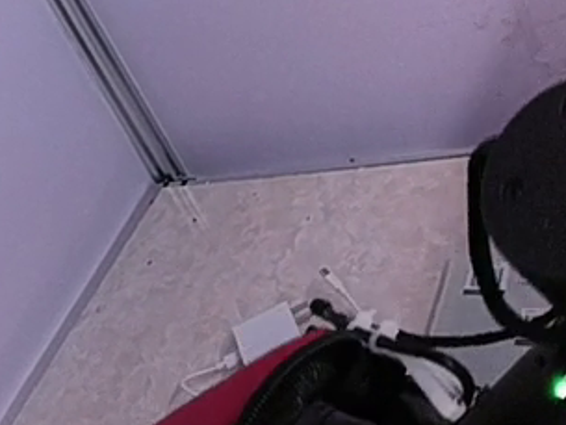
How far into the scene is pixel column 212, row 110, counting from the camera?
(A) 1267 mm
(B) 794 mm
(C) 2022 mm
B
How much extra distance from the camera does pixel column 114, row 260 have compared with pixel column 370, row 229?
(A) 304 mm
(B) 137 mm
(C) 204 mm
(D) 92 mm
B
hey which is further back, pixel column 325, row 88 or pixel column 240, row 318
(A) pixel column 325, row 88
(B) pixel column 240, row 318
A
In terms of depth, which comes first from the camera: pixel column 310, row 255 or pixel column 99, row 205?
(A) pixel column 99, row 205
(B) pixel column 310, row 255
B
